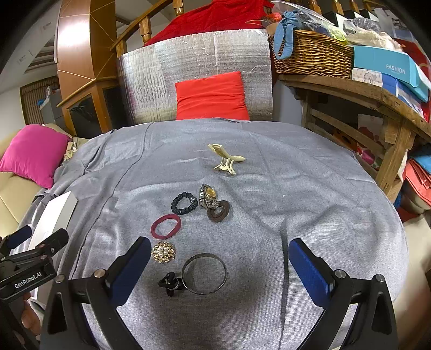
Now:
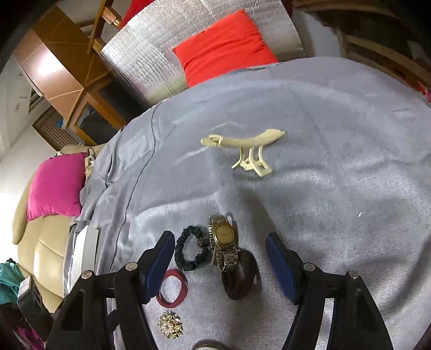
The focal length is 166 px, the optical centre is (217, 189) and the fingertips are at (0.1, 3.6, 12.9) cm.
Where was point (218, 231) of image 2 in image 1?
[207, 189]
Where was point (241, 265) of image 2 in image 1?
[220, 208]
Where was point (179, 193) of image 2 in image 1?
[172, 179]
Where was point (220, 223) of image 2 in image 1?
[208, 187]
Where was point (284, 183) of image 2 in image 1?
[242, 178]
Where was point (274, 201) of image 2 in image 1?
[237, 185]
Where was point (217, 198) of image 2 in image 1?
[203, 181]
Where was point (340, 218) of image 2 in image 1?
[272, 195]
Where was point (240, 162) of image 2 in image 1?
[220, 165]
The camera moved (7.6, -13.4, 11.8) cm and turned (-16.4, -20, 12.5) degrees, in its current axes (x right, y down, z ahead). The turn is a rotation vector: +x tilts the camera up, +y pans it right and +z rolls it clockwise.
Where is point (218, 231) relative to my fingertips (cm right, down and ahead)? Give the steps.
Match in image 1: (207, 189)
Lens distortion: small
Without the rotation = (207, 189) rotated by (16.4, 20, -12.5) degrees = (262, 135)
Disparity in y = 135 - 231 = -96 px
Pixels from centre = 135 - 189 = -54 px
Depth = (focal length * move down - pixels from centre * move ahead) / disparity = (166 * (-13.4) - (-54) * 11.8) / (-96) = (-2224.4 - (-637.2)) / (-96) = -1587.2 / (-96) = 16.5 cm
Right of the camera: about 0.0 cm
Down from the camera: about 4.3 cm
From the fingertips = (right, down, depth) - fingertips = (0.0, 4.3, 16.5) - (0.1, 3.6, 12.9) = (-0.1, 0.7, 3.6) cm
Would the fingertips close on that exact spot? no
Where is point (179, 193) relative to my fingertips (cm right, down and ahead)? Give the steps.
Match in image 1: (172, 179)
Lens distortion: small
Without the rotation = (172, 179) rotated by (16.4, 20, -12.5) degrees = (224, 134)
Disparity in y = 134 - 193 = -59 px
Pixels from centre = 134 - 189 = -55 px
Depth = (focal length * move down - pixels from centre * move ahead) / disparity = (166 * (-13.4) - (-55) * 11.8) / (-59) = (-2224.4 - (-649)) / (-59) = -1575.4 / (-59) = 26.7 cm
Right of the camera: about -6.3 cm
Down from the camera: about 0.7 cm
From the fingertips = (right, down, depth) - fingertips = (-6.3, 0.7, 26.7) - (0.1, 3.6, 12.9) = (-6.4, -2.9, 13.8) cm
Would the fingertips close on that exact spot? no
